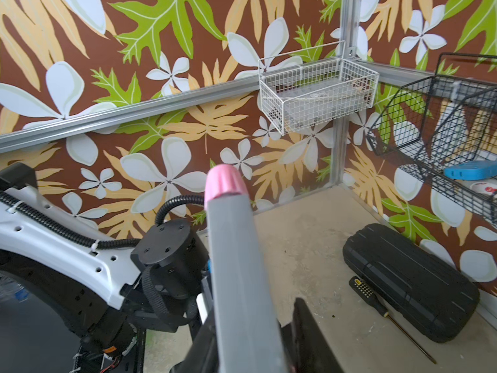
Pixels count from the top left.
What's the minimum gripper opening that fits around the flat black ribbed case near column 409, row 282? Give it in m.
0.143 metres.
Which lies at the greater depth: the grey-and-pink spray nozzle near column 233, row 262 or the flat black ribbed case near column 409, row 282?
The flat black ribbed case.
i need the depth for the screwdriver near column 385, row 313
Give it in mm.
473 millimetres.
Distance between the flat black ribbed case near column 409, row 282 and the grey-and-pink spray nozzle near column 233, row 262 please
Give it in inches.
21.3 inches.
